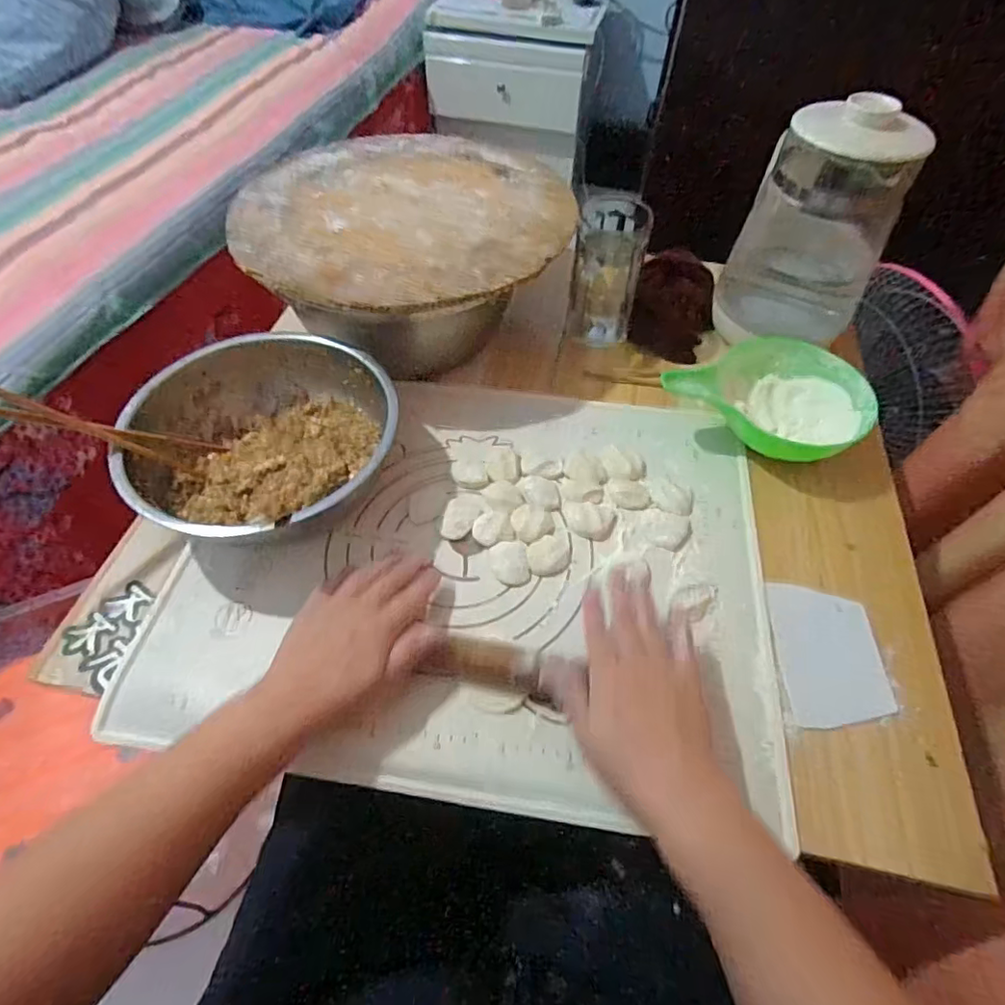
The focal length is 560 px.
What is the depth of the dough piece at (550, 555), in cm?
49.4
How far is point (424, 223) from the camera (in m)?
0.60
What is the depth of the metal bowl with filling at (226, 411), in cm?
51.7
